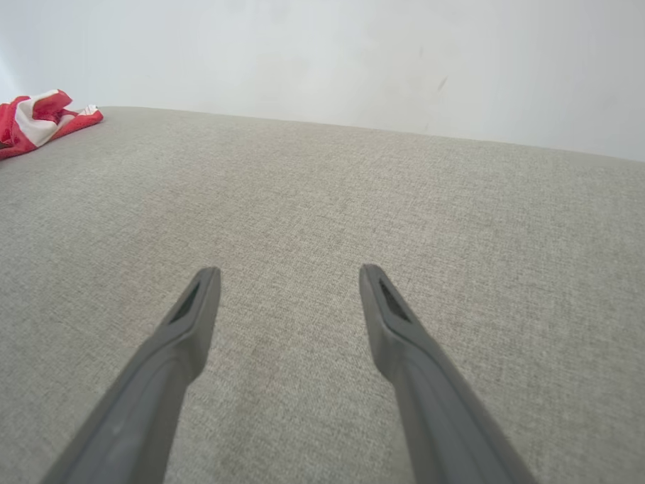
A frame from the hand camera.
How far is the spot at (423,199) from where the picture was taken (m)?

0.218 metres.

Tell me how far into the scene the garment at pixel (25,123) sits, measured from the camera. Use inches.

12.8 inches.

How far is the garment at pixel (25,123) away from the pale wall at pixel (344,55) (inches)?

15.6 inches.

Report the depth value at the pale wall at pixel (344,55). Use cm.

49.1 centimetres.

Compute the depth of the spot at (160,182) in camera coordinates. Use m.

0.255 metres.

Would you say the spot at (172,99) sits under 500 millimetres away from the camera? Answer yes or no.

No.

